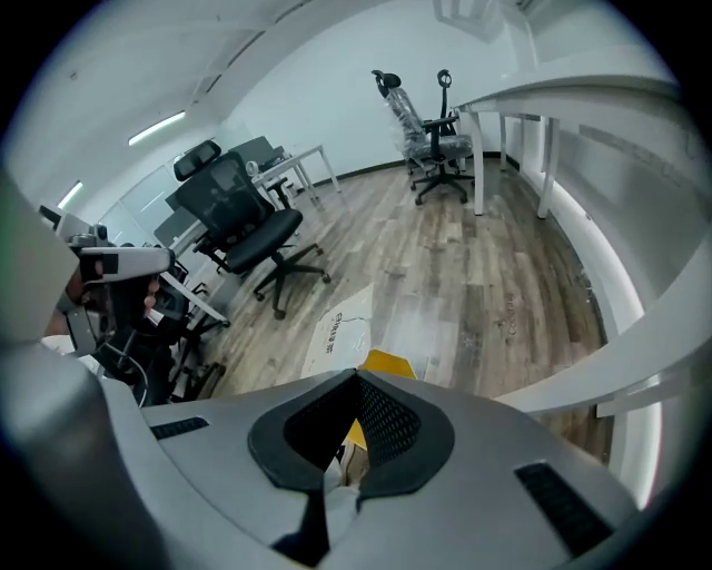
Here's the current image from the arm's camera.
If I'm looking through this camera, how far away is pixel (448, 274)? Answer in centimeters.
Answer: In camera coordinates, pixel (448, 274) has a depth of 80.3 centimeters.
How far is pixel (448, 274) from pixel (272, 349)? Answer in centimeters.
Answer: The real-world distance between pixel (448, 274) and pixel (272, 349) is approximately 106.8 centimeters.
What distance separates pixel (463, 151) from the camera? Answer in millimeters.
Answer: Relative to the camera, pixel (463, 151) sits at a depth of 883 millimeters.
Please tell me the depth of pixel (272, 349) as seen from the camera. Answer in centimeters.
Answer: Along the camera's viewing axis, pixel (272, 349) is 90.1 centimeters out.
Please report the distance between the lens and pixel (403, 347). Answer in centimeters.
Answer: Along the camera's viewing axis, pixel (403, 347) is 65.9 centimeters out.
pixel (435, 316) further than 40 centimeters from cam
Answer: Yes.
